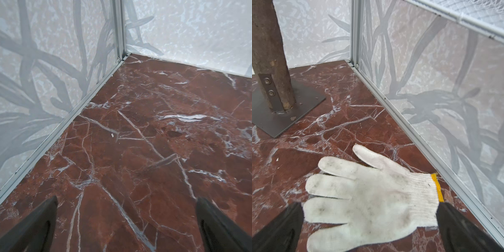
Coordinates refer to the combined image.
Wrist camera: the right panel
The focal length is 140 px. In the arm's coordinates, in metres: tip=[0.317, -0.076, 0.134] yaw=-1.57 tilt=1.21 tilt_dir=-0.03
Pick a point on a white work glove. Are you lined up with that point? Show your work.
White work glove: pixel (368, 192)
Spot straight below the gripper: (361, 236)
Gap right in the image ≈ 0.008 m
Gap up in the image ≈ 0.053 m
Image right, in the arm's axes = (cos(yaw), sin(yaw)) = (cos(-1.57), sin(-1.57)) = (0.001, -1.000)
Image up, in the arm's axes = (-sin(yaw), cos(yaw)) = (1.000, 0.001)
Move = gap right × image right + gap up × image up = 0.008 × (0.001, -1.000) + 0.053 × (1.000, 0.001) = (0.053, -0.008) m
New position = tip + move = (0.317, -0.076) + (0.053, -0.008) = (0.370, -0.084) m
Length of the move = √(0.053² + (-0.008)²) = 0.054 m
Lined up (within 0.02 m)? 0.054 ≥ 0.02, so no
